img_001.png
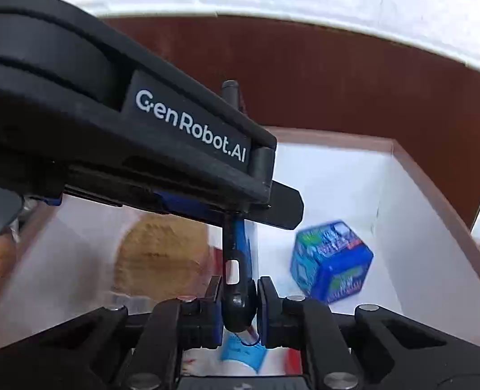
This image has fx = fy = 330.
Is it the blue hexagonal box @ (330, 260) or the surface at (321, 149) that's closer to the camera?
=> the blue hexagonal box @ (330, 260)
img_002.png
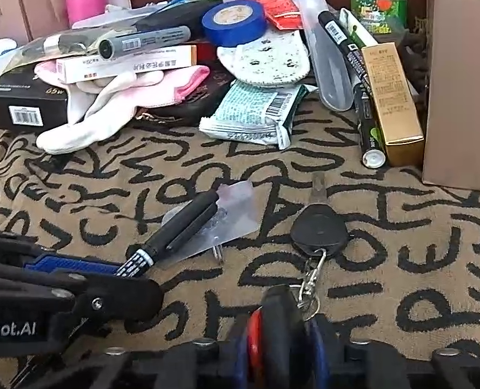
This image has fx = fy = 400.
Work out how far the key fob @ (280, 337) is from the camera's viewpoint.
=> approx. 10.7 centimeters
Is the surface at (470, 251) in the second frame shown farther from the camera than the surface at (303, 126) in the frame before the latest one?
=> no
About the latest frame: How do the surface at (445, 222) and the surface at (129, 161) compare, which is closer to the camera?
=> the surface at (445, 222)
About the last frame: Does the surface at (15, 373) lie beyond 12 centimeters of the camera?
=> yes
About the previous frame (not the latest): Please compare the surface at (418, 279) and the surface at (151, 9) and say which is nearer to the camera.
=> the surface at (418, 279)
